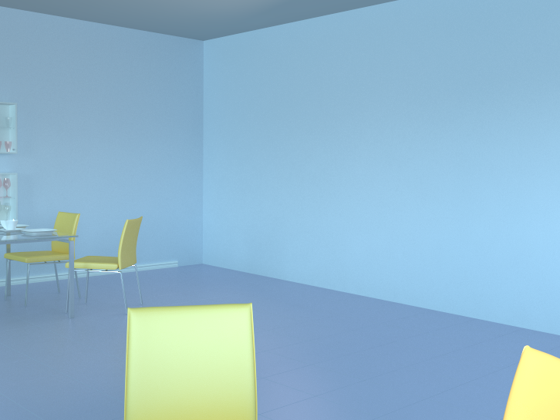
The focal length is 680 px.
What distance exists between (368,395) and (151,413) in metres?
1.64

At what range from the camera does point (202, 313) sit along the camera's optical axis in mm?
1946

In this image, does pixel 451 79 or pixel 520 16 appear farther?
pixel 451 79

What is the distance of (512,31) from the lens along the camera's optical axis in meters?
4.79

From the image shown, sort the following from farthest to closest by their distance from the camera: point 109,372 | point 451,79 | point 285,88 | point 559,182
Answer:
point 285,88 > point 451,79 > point 559,182 > point 109,372

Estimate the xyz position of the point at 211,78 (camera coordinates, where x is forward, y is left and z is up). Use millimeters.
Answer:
(7555, 748, 1452)

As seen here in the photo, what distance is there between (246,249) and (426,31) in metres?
2.97

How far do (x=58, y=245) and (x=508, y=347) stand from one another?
3.72 metres

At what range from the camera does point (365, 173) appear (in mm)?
5779

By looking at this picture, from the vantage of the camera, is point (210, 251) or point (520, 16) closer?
point (520, 16)

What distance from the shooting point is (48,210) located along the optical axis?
6601mm

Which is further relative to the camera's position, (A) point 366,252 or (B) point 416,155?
(A) point 366,252

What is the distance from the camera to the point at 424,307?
5.32 m

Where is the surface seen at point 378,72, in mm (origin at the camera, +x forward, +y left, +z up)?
(5704, -829, 1158)

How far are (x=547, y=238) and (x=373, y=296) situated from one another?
67.0 inches

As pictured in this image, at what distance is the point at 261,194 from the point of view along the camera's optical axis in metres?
6.93

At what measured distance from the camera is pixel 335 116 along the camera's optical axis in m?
6.04

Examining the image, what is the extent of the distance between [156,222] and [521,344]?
4.30m

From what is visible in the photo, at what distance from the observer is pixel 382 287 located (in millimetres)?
5670

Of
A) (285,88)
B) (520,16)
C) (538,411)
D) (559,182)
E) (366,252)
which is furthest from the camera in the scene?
(285,88)

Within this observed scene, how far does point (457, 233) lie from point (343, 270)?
129 centimetres

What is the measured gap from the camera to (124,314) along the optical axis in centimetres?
512

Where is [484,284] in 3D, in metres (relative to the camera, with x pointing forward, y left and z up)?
(4.89, -1.48, -0.54)
